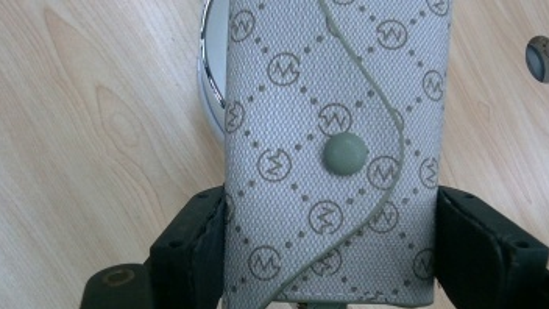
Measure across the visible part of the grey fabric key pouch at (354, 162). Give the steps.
Real span ≈ 5.4 cm
Endpoints: (226, 161), (437, 163)
Span in the image = √((437 - 226)² + (163 - 161)²) = 211 px
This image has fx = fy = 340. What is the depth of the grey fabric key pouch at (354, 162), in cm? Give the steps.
Depth = focal length · real span / span in the image = 340 · 5.4 / 211 = 8.7 cm
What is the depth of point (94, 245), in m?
0.216
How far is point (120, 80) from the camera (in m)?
0.226
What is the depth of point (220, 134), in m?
0.232
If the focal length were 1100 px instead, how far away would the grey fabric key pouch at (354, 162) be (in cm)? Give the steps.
Depth = focal length · real span / span in the image = 1100 · 5.4 / 211 = 28.2 cm
